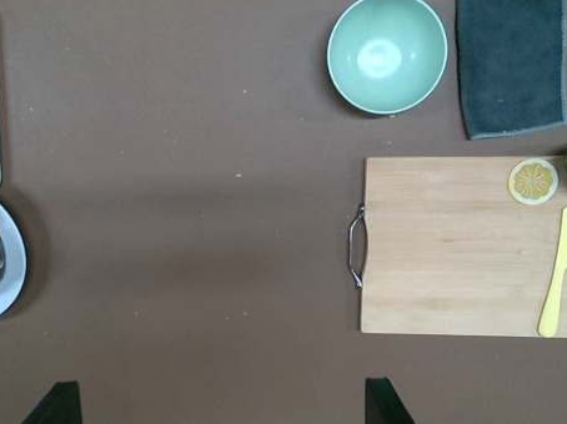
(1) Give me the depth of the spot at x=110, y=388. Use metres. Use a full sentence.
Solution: The spot at x=110, y=388 lies at roughly 0.702 m from the camera.
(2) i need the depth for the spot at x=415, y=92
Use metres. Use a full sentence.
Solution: Relative to the camera, the spot at x=415, y=92 sits at a depth of 0.578 m.
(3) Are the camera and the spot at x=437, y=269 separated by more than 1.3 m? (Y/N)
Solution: N.
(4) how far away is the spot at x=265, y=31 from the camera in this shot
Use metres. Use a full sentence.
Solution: From the viewpoint of this photo, the spot at x=265, y=31 is 0.599 m away.
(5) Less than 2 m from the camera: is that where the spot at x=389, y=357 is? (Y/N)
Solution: Y.
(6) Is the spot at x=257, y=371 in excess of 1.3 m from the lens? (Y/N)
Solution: N.
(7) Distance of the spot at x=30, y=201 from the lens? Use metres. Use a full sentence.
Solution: The spot at x=30, y=201 appears at a camera distance of 0.652 m.
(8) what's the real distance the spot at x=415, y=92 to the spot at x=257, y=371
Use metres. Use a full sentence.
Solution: A straight line from the spot at x=415, y=92 to the spot at x=257, y=371 would be 0.429 m long.
